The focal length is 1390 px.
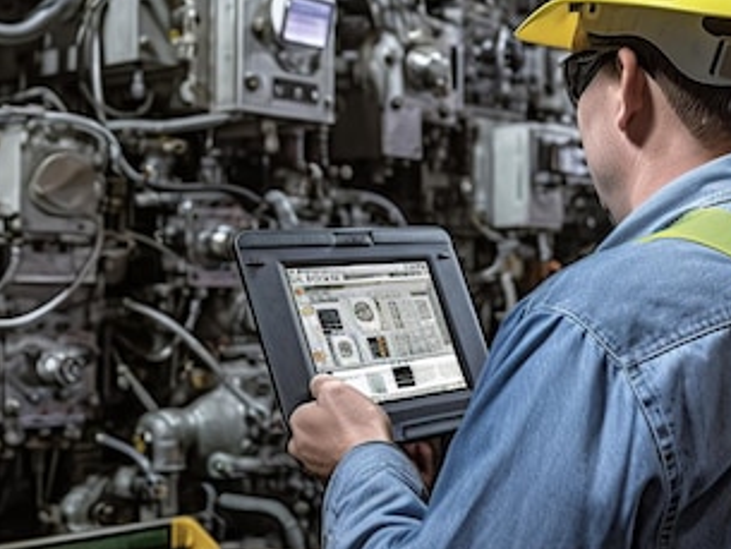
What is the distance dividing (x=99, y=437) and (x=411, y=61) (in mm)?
1312

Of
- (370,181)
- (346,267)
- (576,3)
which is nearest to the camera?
(576,3)

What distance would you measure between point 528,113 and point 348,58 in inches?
39.0

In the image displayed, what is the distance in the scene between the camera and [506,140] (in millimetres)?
4171

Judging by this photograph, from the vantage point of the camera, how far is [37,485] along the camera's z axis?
333 cm

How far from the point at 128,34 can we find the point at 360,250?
1.62m

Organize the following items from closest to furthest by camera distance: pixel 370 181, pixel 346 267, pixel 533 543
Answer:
pixel 533 543
pixel 346 267
pixel 370 181

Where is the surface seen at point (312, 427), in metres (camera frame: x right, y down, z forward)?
(-0.05, 0.16, 1.43)

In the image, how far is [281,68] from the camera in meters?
3.27

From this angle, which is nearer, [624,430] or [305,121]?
[624,430]

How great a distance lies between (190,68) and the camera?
128 inches

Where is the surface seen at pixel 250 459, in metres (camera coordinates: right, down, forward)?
(-0.26, 0.42, 3.24)

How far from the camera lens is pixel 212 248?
326 cm

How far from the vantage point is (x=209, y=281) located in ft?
10.8

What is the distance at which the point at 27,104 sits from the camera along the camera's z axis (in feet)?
10.9

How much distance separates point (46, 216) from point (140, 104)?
62cm

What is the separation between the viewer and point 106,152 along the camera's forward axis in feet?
10.2

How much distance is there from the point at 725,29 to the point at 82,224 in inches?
79.7

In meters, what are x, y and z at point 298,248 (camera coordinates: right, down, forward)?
(-0.09, -0.03, 1.81)

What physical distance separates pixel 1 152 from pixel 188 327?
63cm

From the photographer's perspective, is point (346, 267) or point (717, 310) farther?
point (346, 267)

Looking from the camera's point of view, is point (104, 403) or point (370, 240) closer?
point (370, 240)

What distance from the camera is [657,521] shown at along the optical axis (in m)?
1.06
